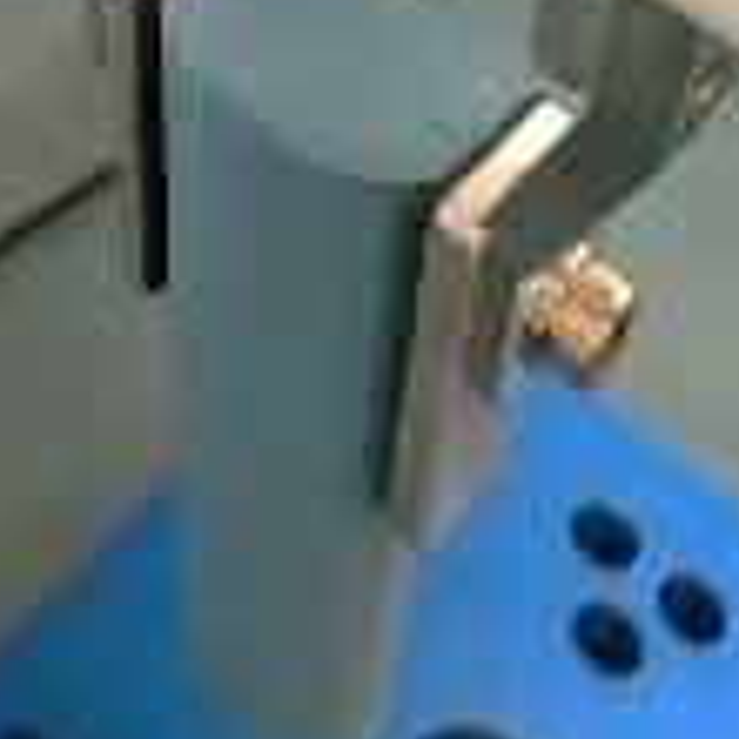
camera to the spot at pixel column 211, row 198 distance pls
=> Around 0.126 m.
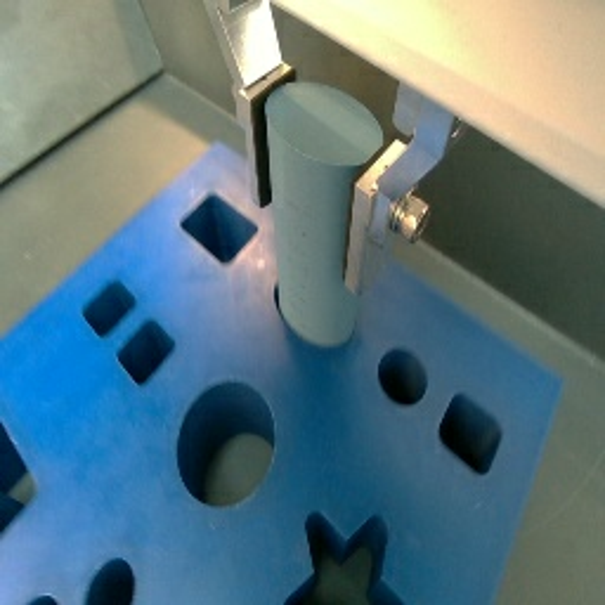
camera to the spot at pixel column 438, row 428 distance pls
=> Around 0.160 m.
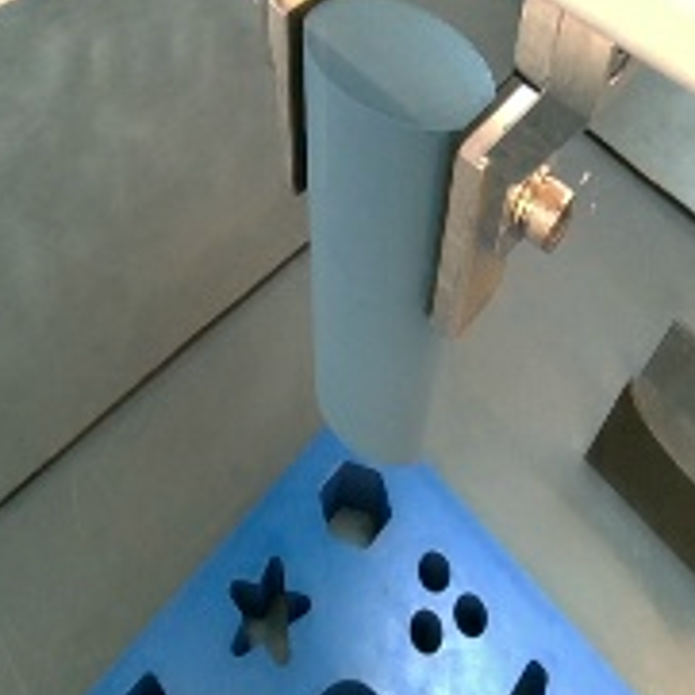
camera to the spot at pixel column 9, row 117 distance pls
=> Around 0.389 m.
